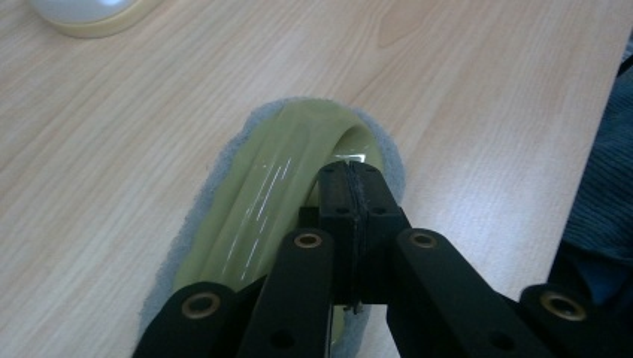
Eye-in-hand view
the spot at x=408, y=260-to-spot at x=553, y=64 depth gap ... 0.127 metres
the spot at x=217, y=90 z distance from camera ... 0.181 metres
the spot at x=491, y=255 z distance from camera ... 0.148 metres
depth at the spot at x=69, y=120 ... 0.173 metres
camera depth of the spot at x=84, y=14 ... 0.181 metres
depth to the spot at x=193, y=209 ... 0.154 metres
